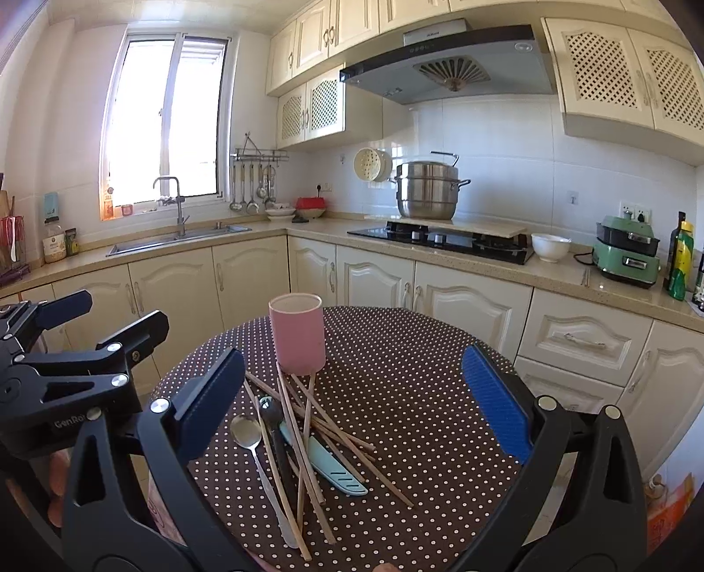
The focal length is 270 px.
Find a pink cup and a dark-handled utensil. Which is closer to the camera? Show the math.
Pink cup: at (298, 334), depth ≈ 37.4 cm
Dark-handled utensil: at (273, 418), depth ≈ 28.6 cm
Depths: 28.6 < 37.4
Closer: dark-handled utensil
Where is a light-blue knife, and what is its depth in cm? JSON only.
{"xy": [335, 465], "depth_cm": 22.9}
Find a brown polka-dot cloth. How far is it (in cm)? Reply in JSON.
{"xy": [417, 395], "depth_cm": 34.4}
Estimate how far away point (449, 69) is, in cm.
87.4
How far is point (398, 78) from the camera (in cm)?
102.4
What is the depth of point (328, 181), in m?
1.998
